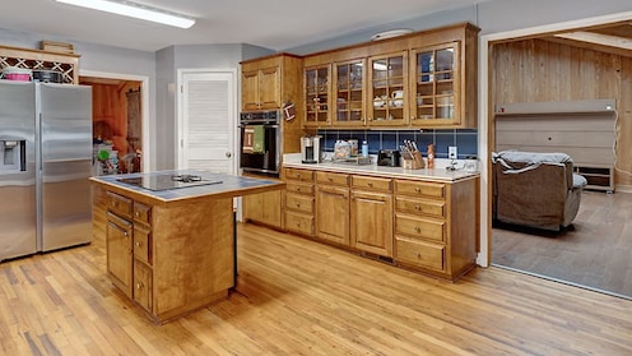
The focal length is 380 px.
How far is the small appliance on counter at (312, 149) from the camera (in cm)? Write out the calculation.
Endpoints: (311, 136), (311, 163)
Actual size: about 33.7 cm
Size in the image = 163 - 136 = 27 px
Depth = focal length * actual size / size in the image = 380 * 33.7 / 27 = 474.3 cm
